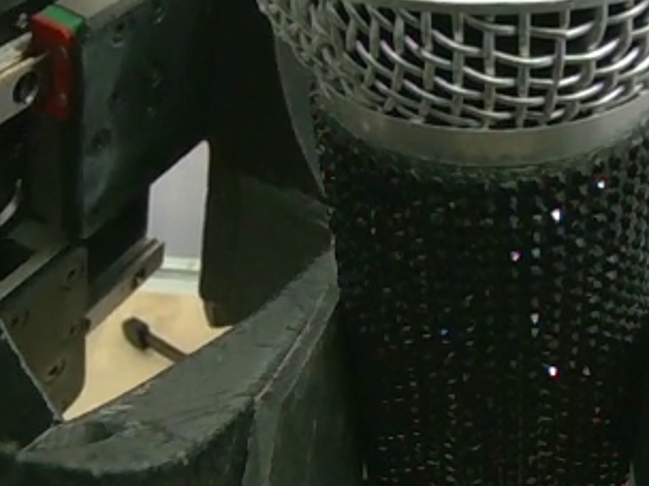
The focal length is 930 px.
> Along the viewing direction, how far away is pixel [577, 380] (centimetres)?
10.1 cm
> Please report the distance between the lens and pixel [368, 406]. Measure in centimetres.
11.6 cm
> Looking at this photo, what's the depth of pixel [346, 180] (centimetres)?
9.4 cm
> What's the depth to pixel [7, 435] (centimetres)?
15.6 cm
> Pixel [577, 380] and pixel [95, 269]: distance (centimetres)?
14.8 cm
